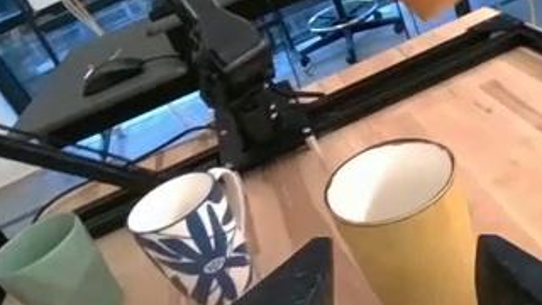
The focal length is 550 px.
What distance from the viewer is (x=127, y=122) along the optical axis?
108.1cm

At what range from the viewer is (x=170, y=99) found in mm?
1034

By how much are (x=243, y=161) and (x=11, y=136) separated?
0.267m

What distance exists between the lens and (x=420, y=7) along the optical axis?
0.418m

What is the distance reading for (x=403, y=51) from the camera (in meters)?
0.846

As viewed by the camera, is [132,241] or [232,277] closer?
[232,277]

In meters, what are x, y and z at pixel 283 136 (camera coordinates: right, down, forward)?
(0.019, -0.020, 0.715)

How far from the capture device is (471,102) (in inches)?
25.11

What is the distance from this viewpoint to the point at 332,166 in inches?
25.43

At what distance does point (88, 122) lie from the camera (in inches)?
40.88

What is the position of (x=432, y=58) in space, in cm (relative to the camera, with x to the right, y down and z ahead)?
(22.6, -13.1, 74.6)

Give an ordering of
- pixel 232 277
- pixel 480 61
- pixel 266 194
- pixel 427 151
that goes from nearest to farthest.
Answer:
1. pixel 427 151
2. pixel 232 277
3. pixel 266 194
4. pixel 480 61

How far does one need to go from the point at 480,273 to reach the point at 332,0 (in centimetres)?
357.9

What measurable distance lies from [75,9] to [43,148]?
2.680 meters

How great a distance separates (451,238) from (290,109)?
16.69 inches

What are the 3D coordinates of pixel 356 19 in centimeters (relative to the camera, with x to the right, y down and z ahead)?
(55.1, -84.2, 346.9)

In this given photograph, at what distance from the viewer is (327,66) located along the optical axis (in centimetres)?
324.4

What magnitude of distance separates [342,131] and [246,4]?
0.385m

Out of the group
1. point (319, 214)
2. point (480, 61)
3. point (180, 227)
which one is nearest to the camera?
point (180, 227)

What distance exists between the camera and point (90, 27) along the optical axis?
128.01 inches

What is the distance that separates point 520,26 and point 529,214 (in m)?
0.372

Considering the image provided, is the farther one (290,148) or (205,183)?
(290,148)

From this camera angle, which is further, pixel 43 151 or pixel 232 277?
pixel 43 151
